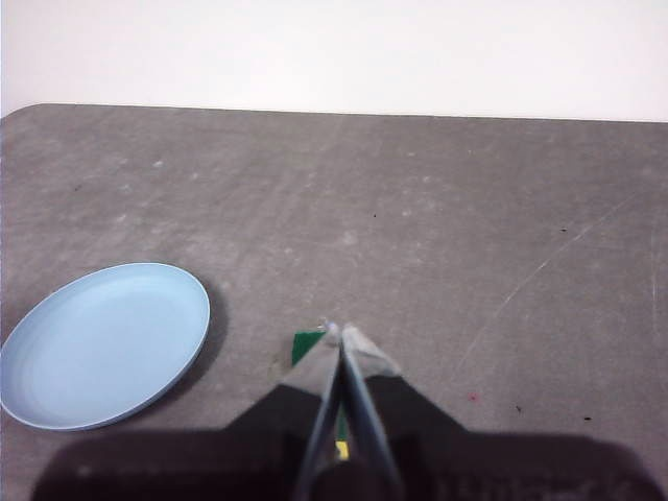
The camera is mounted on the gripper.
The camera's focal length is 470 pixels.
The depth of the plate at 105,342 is 46.9 cm.
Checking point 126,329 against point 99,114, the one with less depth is point 126,329.
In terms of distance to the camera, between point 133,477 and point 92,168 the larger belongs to point 92,168.
